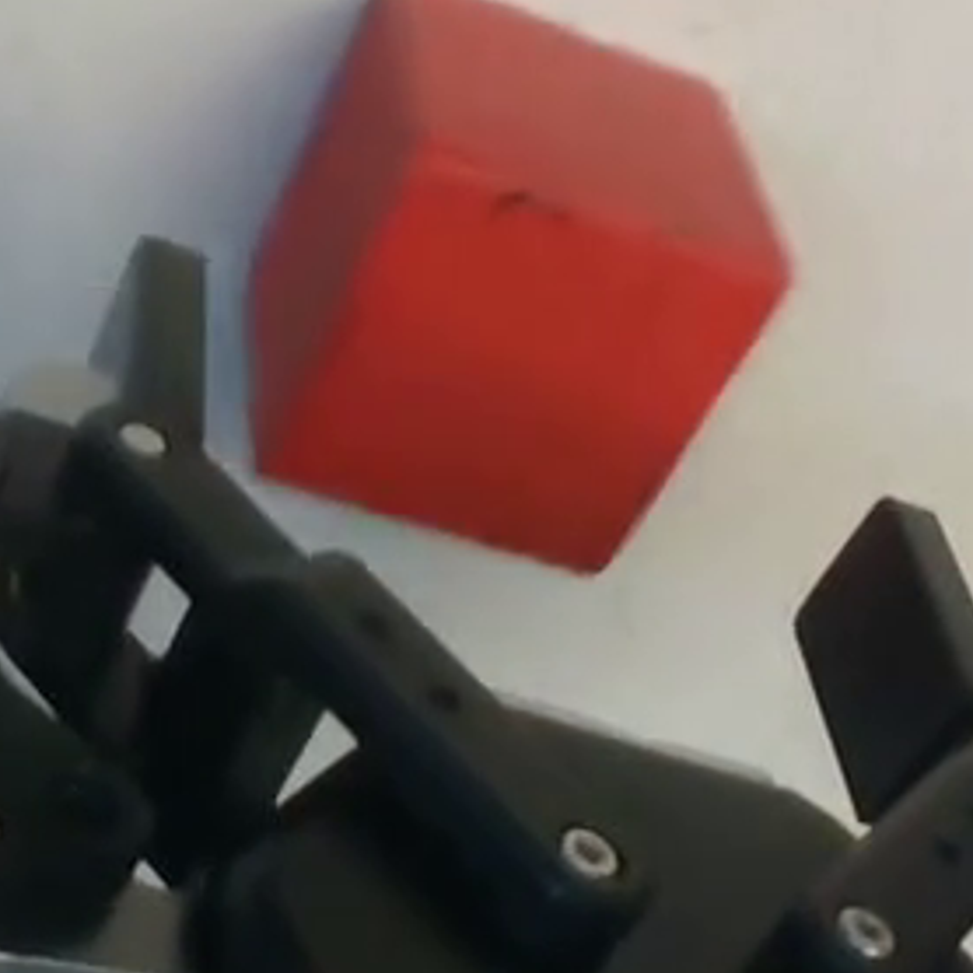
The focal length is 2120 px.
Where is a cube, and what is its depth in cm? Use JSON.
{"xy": [512, 274], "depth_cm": 25.3}
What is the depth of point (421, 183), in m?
0.245
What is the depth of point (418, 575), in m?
0.344
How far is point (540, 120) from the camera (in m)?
0.260
